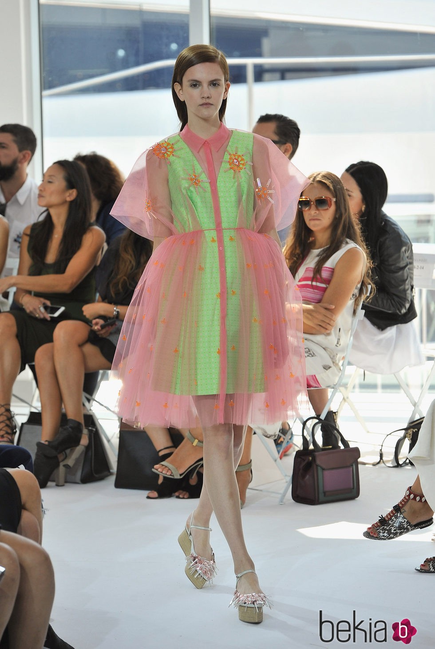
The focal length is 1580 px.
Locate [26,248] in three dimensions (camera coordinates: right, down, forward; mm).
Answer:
(-1028, -410, 8539)

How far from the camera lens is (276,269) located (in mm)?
4840

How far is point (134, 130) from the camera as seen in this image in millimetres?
11562

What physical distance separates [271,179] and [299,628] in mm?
1448

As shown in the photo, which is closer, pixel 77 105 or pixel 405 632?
pixel 405 632

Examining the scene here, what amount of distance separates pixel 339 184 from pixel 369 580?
113 inches

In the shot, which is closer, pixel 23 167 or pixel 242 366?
pixel 242 366

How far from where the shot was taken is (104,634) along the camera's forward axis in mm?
4223

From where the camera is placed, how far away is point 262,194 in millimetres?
4848

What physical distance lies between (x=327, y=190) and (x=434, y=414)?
2415mm

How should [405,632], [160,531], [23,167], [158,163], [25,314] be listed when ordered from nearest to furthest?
[405,632] < [158,163] < [160,531] < [25,314] < [23,167]

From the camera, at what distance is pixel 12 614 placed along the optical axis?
123 inches

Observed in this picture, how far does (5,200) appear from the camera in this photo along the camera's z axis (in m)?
10.4

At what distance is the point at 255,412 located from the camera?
4.81m

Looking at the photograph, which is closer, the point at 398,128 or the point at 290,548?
the point at 290,548

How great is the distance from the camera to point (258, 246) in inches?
187

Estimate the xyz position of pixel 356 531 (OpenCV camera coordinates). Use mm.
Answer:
(518, 772, 5918)

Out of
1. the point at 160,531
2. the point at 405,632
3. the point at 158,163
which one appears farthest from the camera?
the point at 160,531

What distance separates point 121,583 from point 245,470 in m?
1.78

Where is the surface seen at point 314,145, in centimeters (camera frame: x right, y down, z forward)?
(67, -122, 1084)

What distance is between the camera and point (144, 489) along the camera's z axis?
7266 mm

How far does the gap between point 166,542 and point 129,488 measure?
1.59 m

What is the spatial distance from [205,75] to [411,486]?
1672mm
